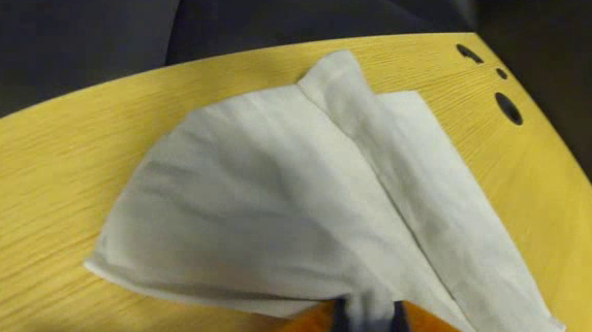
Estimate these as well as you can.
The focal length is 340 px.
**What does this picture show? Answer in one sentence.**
A piece of white fabric lies partly folded on a light wooden tabletop, with orange gripper fingertips at the bottom edge.

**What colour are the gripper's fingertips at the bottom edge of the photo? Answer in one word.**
Orange

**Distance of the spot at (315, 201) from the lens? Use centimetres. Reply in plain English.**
From the viewpoint of this photo, the spot at (315, 201) is 15.3cm away.

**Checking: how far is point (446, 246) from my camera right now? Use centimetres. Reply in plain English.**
Along the camera's viewing axis, point (446, 246) is 16.7cm out.

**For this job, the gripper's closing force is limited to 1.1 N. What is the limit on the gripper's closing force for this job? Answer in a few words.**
1.1 N

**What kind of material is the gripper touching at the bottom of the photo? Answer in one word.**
Fabric

